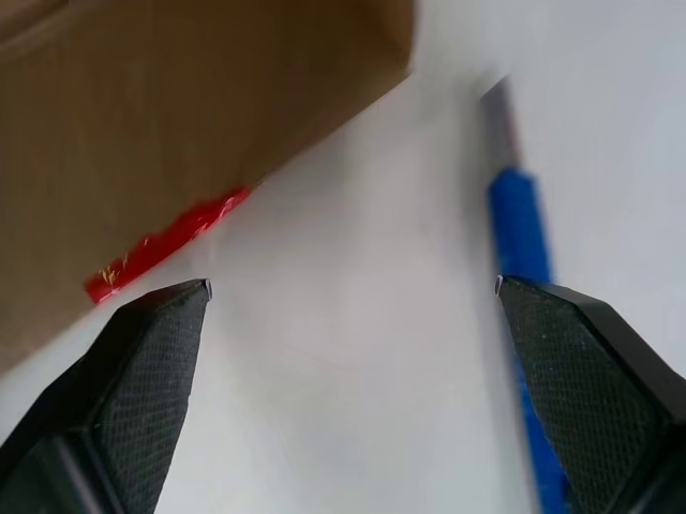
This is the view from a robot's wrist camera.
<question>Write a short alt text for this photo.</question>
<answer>A robot gripper reaches over a white surface with a brown cardboard object, a shiny red strip and a blue tool with a metal tip.</answer>
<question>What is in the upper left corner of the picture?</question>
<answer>A brown cardboard object</answer>
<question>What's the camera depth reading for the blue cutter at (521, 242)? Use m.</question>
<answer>0.114 m</answer>
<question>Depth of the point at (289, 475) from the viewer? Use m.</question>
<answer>0.104 m</answer>
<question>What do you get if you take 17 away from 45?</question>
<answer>Taking 17 away from 45 leaves 28.</answer>
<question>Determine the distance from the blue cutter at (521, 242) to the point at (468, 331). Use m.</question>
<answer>0.028 m</answer>
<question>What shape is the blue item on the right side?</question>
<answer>Long and thin</answer>
